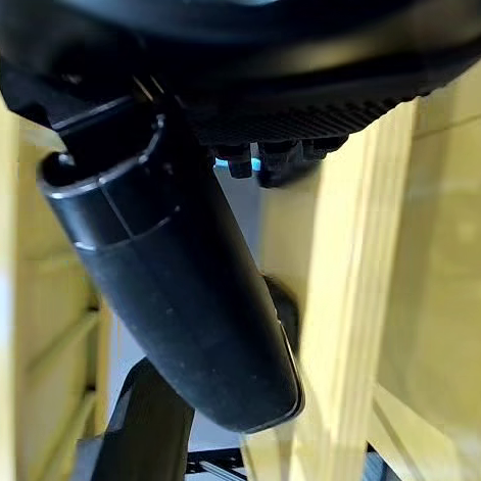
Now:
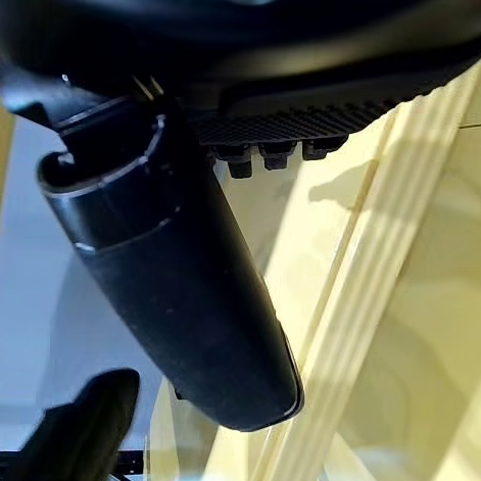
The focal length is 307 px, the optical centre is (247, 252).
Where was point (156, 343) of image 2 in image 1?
on the gripper
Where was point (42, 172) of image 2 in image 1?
on the gripper
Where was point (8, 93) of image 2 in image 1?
on the gripper
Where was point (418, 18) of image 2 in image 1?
on the gripper
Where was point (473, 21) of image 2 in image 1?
on the gripper
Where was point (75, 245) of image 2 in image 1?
on the gripper
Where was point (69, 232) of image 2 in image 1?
on the gripper
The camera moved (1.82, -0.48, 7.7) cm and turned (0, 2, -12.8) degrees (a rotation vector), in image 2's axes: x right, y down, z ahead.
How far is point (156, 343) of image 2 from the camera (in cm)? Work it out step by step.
Same point in image 1: it moves with the camera, so can't triangulate
Depth: about 6.4 cm
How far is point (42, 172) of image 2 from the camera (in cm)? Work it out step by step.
Same point in image 1: it moves with the camera, so can't triangulate
Depth: about 5.2 cm
